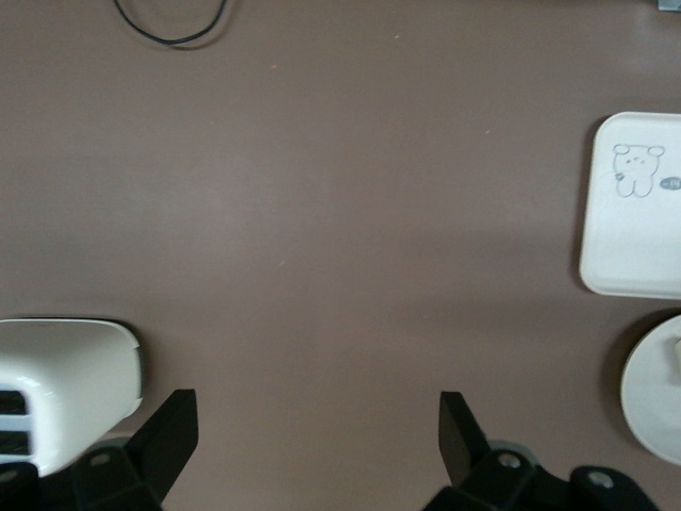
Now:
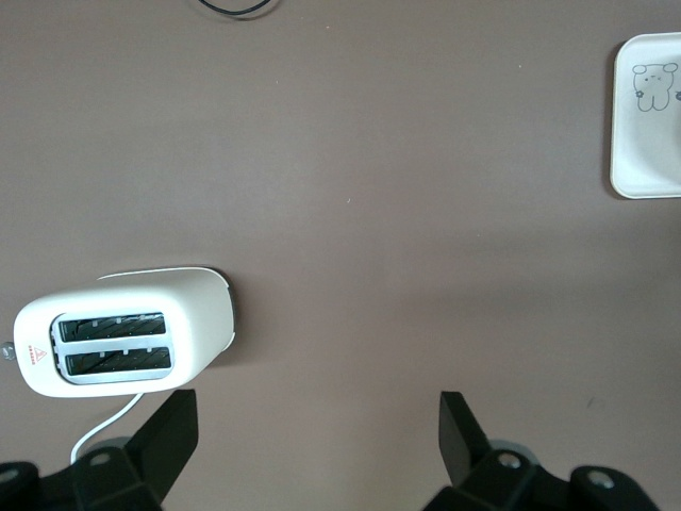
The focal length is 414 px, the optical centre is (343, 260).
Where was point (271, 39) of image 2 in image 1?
[209, 74]
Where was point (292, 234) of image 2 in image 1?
[214, 294]
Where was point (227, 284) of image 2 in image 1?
[134, 344]
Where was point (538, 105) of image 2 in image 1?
[505, 178]
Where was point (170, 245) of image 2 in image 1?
[78, 291]
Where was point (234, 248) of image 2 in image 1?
[149, 302]
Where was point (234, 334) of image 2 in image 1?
[140, 400]
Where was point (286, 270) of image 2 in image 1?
[205, 333]
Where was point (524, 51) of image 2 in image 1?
[493, 115]
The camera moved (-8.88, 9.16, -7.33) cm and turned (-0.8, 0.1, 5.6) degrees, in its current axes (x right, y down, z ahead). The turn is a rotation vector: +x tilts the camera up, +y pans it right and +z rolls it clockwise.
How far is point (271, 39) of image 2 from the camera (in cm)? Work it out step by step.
Match in image 1: (209, 74)
Lens distortion: small
Without the rotation = (209, 74) rotated by (0.8, -0.1, -5.6) degrees = (189, 81)
Shift in x = 189 - 271 = -82 px
Pixels from centre = 189 - 343 = -154 px
Depth = (focal length × move right - pixels from centre × move ahead) / shift = (414 × (-8.88) - (-154) × (-7.33)) / (-82) = (-3676.32 - 1128.82) / (-82) = -4805.14 / (-82) = 58.6 cm
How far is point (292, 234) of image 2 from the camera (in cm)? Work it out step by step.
Match in image 1: (214, 294)
Lens distortion: small
Without the rotation = (214, 294) rotated by (0.8, -0.1, -5.6) degrees = (217, 301)
Shift in x = 217 - 292 = -75 px
Pixels from centre = 217 - 343 = -126 px
Depth = (focal length × move right - pixels from centre × move ahead) / shift = (414 × (-8.88) - (-126) × (-7.33)) / (-75) = (-3676.32 - 923.58) / (-75) = -4599.9 / (-75) = 61.3 cm
